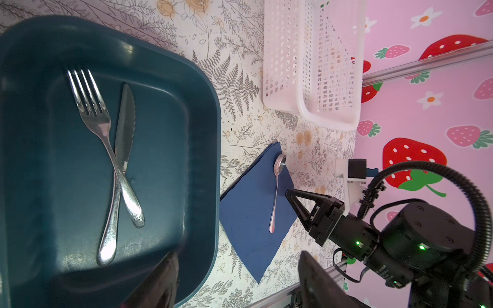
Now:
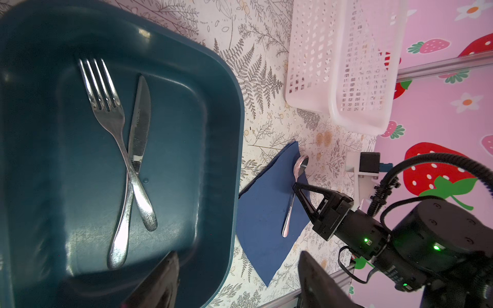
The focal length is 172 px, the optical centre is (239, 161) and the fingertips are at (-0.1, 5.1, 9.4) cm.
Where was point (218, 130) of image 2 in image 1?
[200, 132]
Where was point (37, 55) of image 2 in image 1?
[30, 66]
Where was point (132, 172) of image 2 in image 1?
[119, 171]
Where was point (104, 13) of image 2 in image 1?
[91, 30]
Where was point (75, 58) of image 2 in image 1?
[64, 69]
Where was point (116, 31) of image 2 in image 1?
[101, 45]
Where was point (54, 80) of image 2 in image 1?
[44, 88]
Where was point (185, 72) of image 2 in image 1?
[166, 80]
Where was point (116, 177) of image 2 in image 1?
[104, 176]
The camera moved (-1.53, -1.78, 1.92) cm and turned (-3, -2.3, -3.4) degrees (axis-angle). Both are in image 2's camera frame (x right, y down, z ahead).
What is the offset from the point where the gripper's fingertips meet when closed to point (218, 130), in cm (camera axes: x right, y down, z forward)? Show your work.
Match in image 1: (200, 132)
Lens distortion: small, but non-square pixels can throw off triangulation
Depth by eye ≈ 21.0 cm
Right of the camera ≈ -2.5 cm
Down from the camera ≈ -3.5 cm
Offset = (right, down, depth) − fingertips = (-2.5, -3.5, 21.0) − (-0.1, 5.1, 9.4) = (-2.4, -8.6, 11.6) cm
Is that point where the fingertips would close? no
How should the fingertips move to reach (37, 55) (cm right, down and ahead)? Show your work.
Match in image 1: (30, 66)
Lens distortion: small
With the camera's turn undone = (30, 66) rotated by (3, 2.3, 3.4) degrees = (46, 47)
Parallax in x = 46 − 37 = 9 px, too small to triangulate
Depth by eye ≈ 11.6 cm
Right of the camera ≈ -13.6 cm
Down from the camera ≈ -6.8 cm
Offset = (right, down, depth) − fingertips = (-13.6, -6.8, 11.6) − (-0.1, 5.1, 9.4) = (-13.5, -11.9, 2.2) cm
Is that point where the fingertips would close? no
